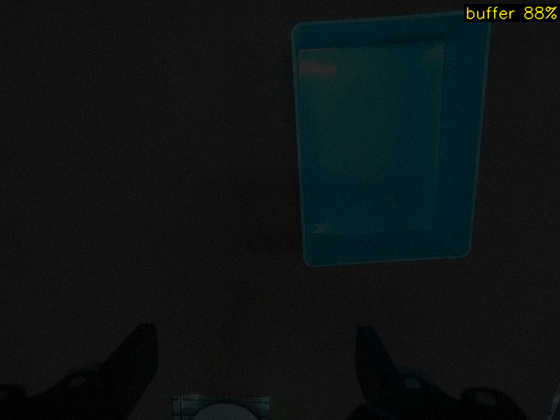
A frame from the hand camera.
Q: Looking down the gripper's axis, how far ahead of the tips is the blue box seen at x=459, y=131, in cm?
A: Approximately 33.1 cm.
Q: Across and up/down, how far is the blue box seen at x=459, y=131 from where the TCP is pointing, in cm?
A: 26.7 cm right; 13.6 cm up.
